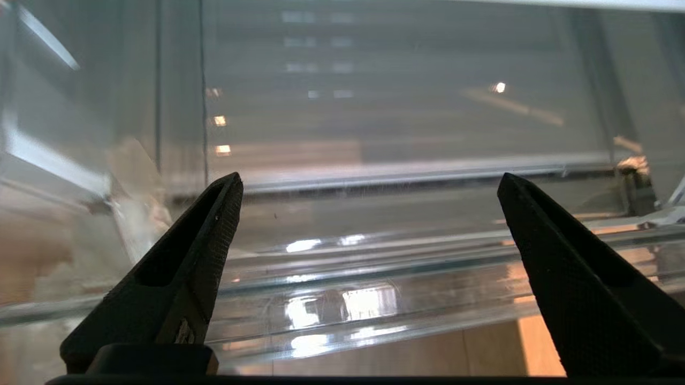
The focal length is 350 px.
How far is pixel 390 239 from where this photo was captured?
30.8cm

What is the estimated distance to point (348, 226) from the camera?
0.991ft

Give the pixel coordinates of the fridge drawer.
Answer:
(374, 256)
